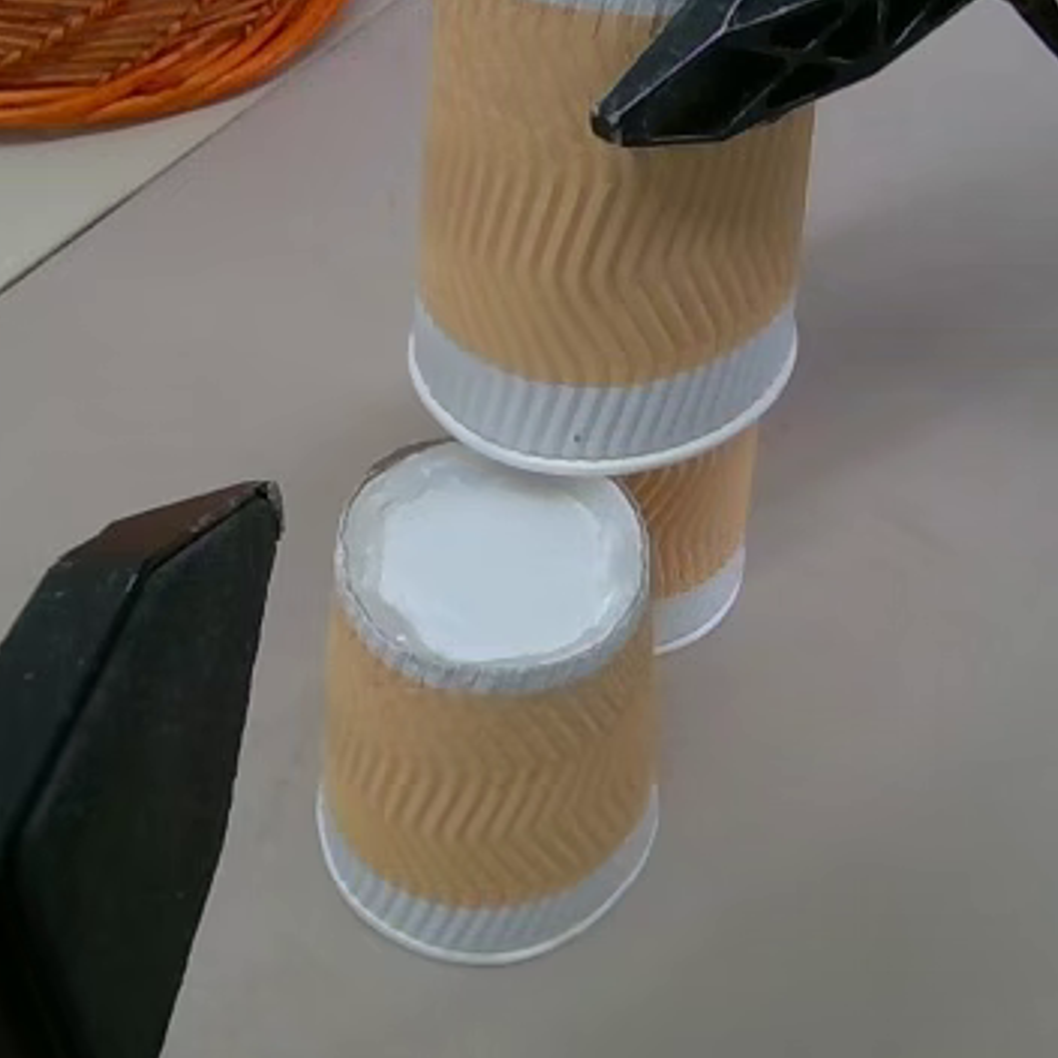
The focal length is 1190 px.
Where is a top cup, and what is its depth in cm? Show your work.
Pixel: (608, 329)
Edge pixels: (428, 143), (806, 167)
Apparent size = √((806 − 428)² + (167 − 143)²) = 379 px
Actual size ≈ 5.8 cm
Distance from the camera = focal length × actual size / apparent size = 1190 × 5.8 / 379 = 18.2 cm
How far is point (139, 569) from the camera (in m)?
0.07
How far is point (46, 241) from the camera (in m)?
0.37
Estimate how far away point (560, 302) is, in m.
0.18
